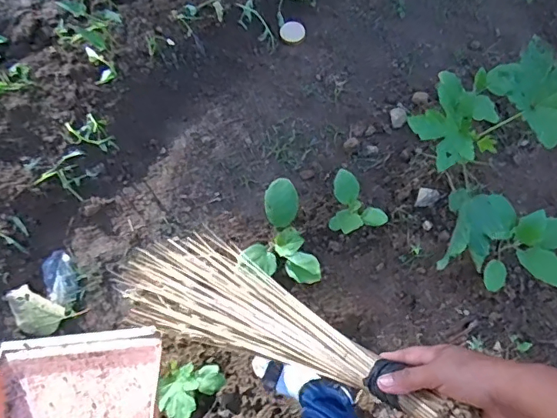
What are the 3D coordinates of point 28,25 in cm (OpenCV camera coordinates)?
(-69.2, -51.3, 145.1)

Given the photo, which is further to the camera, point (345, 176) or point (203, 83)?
point (203, 83)

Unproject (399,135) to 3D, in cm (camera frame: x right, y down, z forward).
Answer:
(33.1, -20.2, 134.2)

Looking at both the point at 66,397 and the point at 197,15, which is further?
the point at 197,15

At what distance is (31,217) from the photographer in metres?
1.281

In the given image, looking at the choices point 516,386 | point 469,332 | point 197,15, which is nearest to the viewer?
point 516,386

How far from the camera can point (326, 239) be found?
1245mm

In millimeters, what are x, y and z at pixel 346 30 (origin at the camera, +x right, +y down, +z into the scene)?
(202, -527, 1461)

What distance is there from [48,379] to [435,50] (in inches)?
49.54

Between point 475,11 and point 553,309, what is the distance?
0.904 metres

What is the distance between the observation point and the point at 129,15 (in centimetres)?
142.7

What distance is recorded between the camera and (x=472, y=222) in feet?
2.813

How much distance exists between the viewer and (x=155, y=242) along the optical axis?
1.291 meters

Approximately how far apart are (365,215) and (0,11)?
4.044ft

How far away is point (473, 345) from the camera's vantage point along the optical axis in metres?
1.095

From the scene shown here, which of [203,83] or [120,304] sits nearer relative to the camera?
[120,304]

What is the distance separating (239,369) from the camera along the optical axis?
45.57 inches

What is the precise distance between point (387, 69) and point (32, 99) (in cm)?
95.4

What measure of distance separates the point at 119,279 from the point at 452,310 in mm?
807

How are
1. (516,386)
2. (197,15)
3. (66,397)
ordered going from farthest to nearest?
(197,15), (66,397), (516,386)

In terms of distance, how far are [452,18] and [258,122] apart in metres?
0.670

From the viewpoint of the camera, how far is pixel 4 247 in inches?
49.80

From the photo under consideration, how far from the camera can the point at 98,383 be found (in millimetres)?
862
